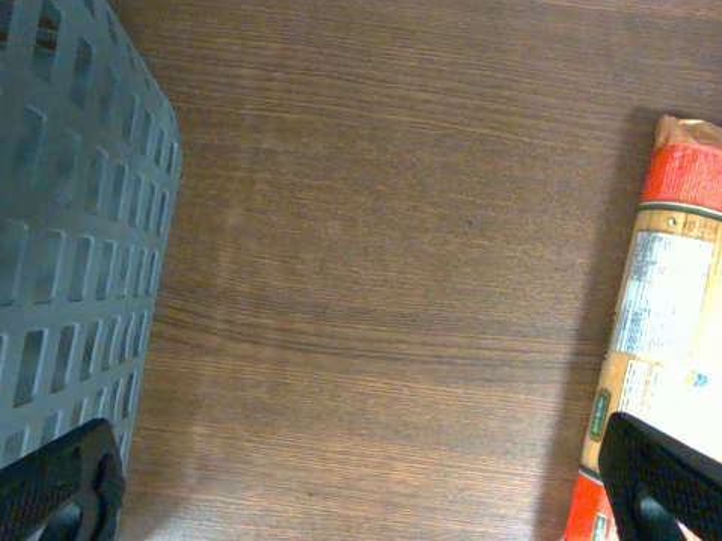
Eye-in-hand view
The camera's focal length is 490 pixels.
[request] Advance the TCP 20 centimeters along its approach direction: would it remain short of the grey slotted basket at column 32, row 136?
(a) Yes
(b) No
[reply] (b)
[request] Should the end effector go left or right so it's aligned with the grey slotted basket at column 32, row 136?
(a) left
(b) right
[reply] (a)
